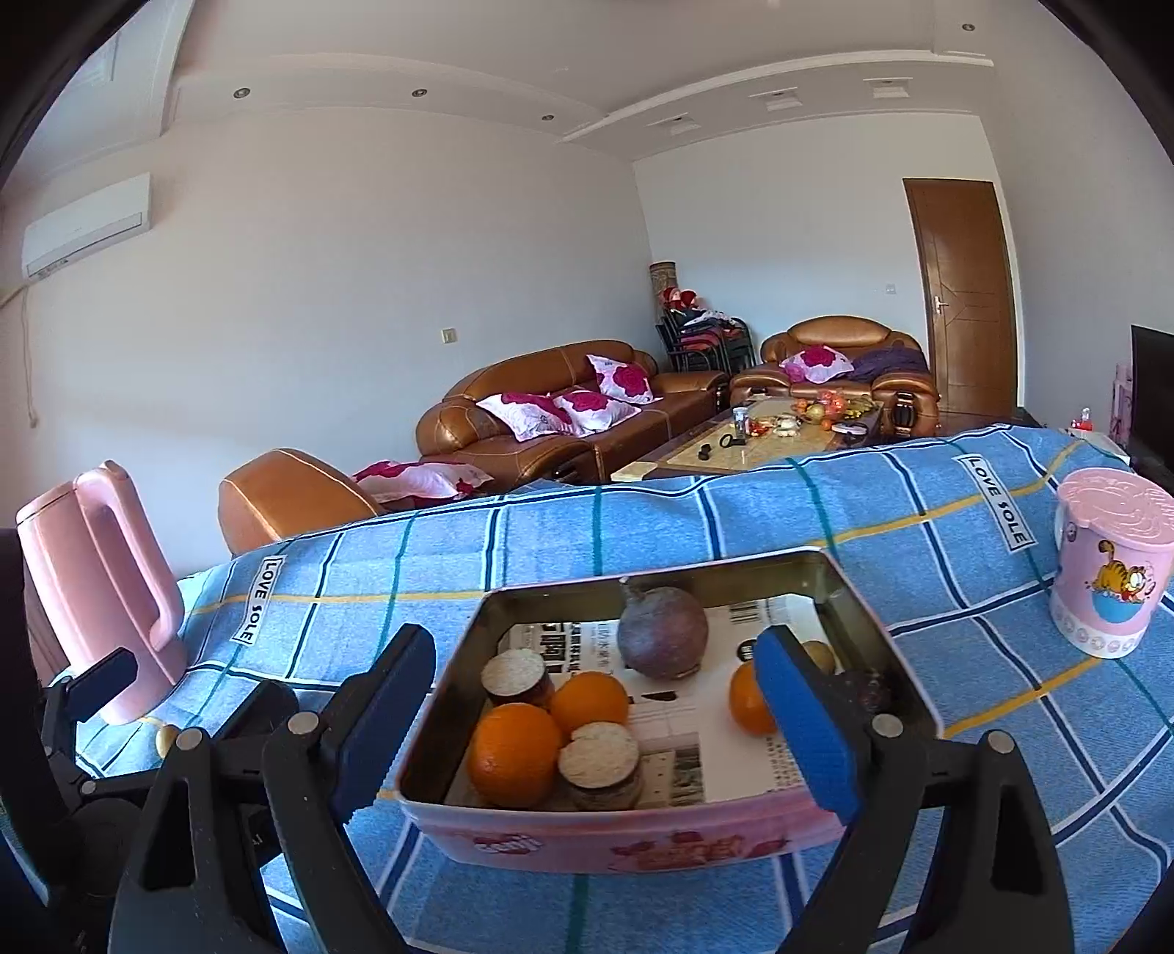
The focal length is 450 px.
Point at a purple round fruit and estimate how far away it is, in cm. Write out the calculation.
Position in the image: (662, 632)
Edge pixels: (654, 680), (670, 586)
Apparent span = sqrt((670 - 654)**2 + (680 - 586)**2) = 95 px
Actual span ~ 4.8 cm
Depth = focal length * actual span / apparent span = 450 * 4.8 / 95 = 22.7 cm
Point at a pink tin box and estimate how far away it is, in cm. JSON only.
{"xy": [624, 834], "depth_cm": 11.5}
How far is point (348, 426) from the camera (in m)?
2.15
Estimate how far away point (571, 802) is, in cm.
15.7
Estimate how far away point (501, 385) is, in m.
2.57
